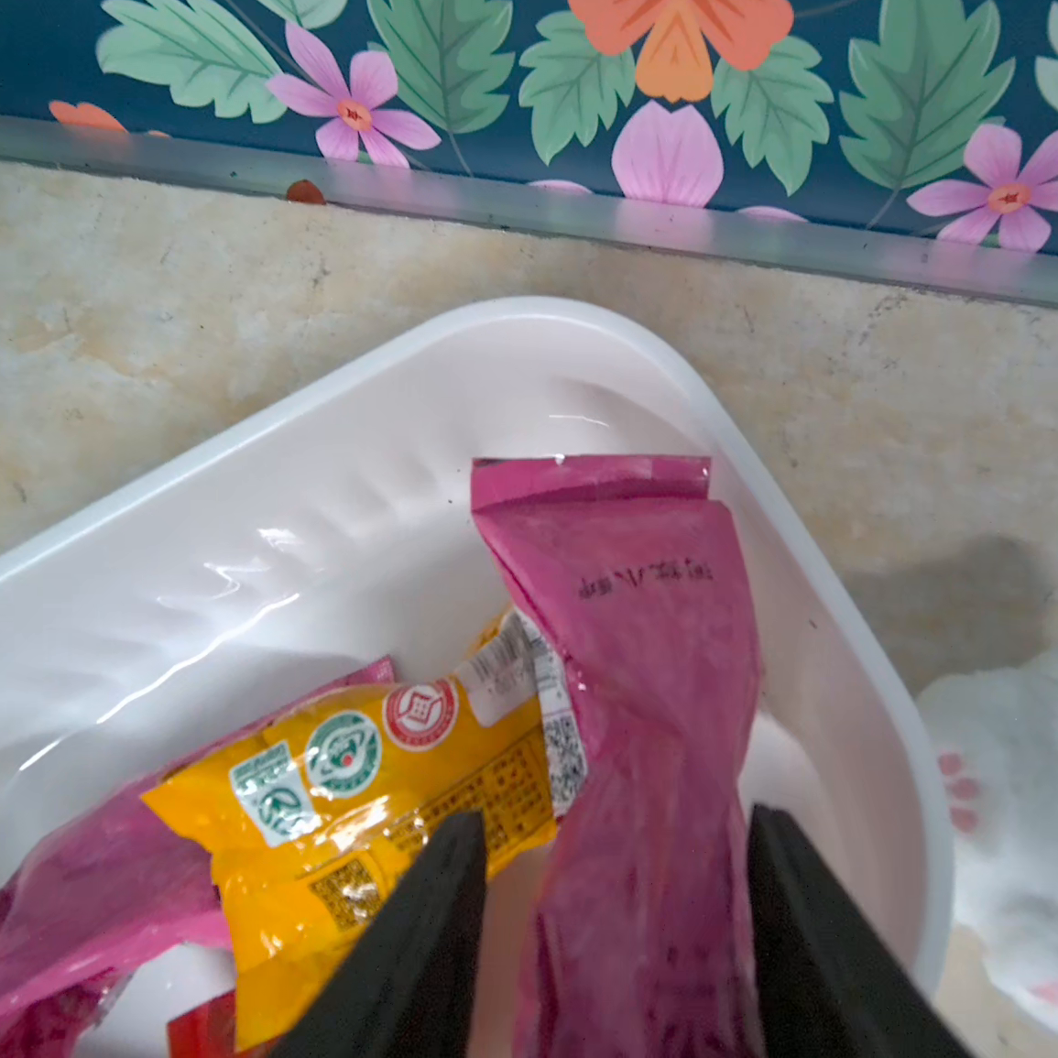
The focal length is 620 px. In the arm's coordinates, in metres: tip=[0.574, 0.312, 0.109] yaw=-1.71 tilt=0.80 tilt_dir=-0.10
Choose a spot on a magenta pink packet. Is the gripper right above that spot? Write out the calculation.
Magenta pink packet: at (641, 684)
Going straight down, the gripper lands at: (594, 848)
Gap right in the picture ~ 0.008 m
Gap up in the picture ~ 0.022 m
Picture right, in the arm's axes = (cos(yaw), sin(yaw)) = (cos(-1.71), sin(-1.71)) = (-0.139, -0.990)
Picture up, in the arm's axes = (-sin(yaw), cos(yaw)) = (0.990, -0.139)
Move = gap right * picture right + gap up * picture up = 0.008 * (-0.139, -0.990) + 0.022 * (0.990, -0.139) = (0.021, -0.011) m
Goal = tip + move = (0.574, 0.312) + (0.021, -0.011) = (0.595, 0.301) m
Distance to move = sqrt(0.021**2 + (-0.011)**2) = 0.024 m
Lined up (within 0.02 m)? 0.024 >= 0.02, so no
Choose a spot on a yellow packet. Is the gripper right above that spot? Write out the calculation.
Yellow packet: at (357, 817)
Going straight down, the gripper lands at: (594, 848)
Gap right in the picture ~ -0.048 m
Gap up in the picture ~ -0.001 m
Picture right, in the arm's axes = (cos(yaw), sin(yaw)) = (cos(-1.71), sin(-1.71)) = (-0.139, -0.990)
Picture up, in the arm's axes = (-sin(yaw), cos(yaw)) = (0.990, -0.139)
Move = gap right * picture right + gap up * picture up = -0.048 * (-0.139, -0.990) + (-0.001) * (0.990, -0.139) = (0.006, 0.048) m
Goal = tip + move = (0.574, 0.312) + (0.006, 0.048) = (0.580, 0.360) m
Distance to move = sqrt(0.006**2 + 0.048**2) = 0.048 m
Lined up (within 0.02 m)? 0.048 >= 0.02, so no
